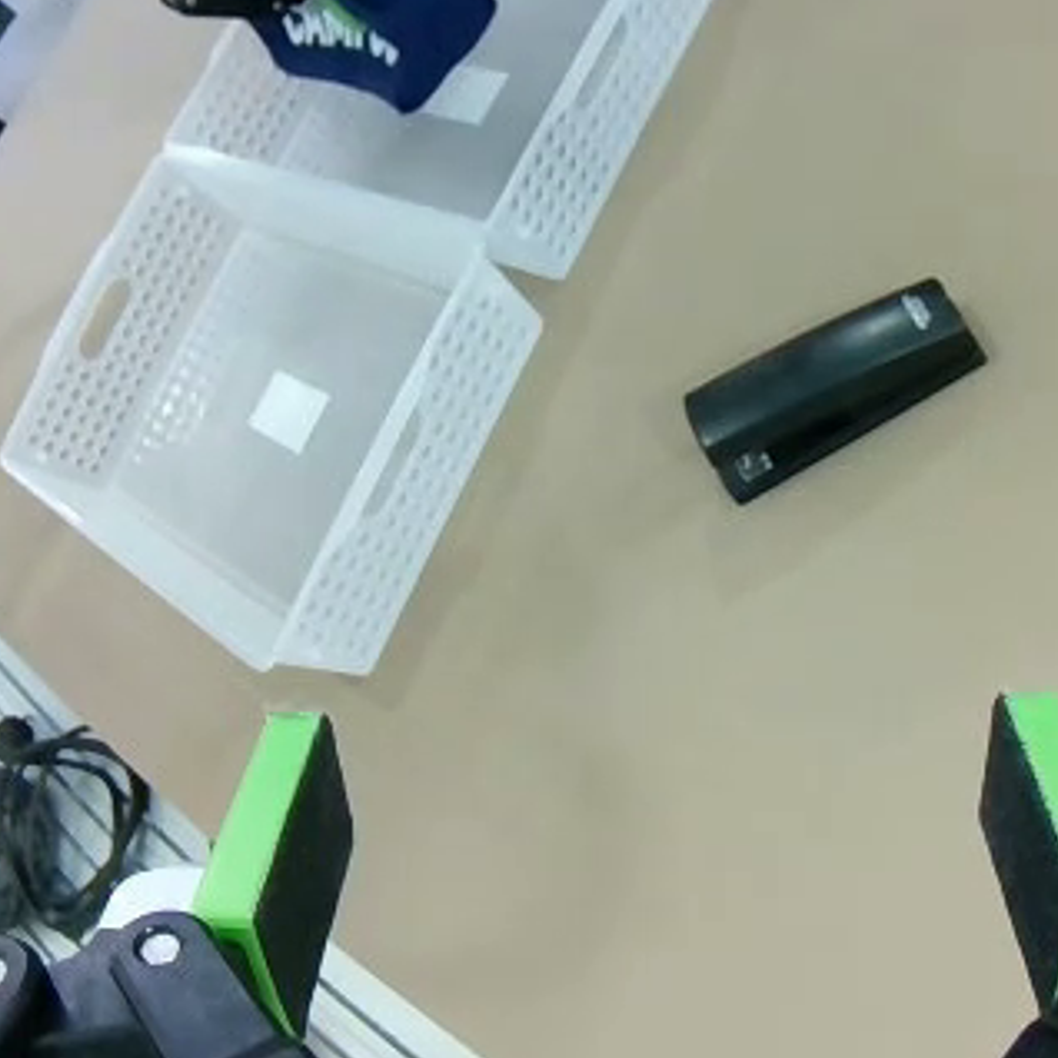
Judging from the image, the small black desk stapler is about 110 millimetres long.
